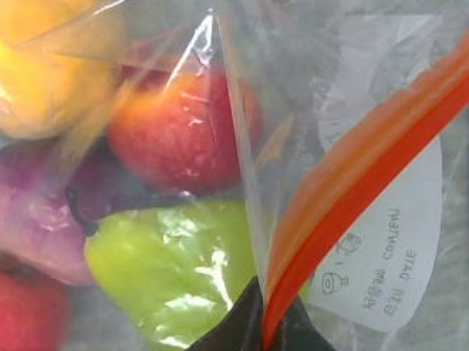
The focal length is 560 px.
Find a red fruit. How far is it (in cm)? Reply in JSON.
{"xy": [172, 137], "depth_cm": 22.9}
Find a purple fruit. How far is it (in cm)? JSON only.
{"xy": [20, 211], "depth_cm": 22.4}
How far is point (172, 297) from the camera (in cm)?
21.8
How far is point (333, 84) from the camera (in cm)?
32.5
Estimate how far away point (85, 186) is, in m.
0.228
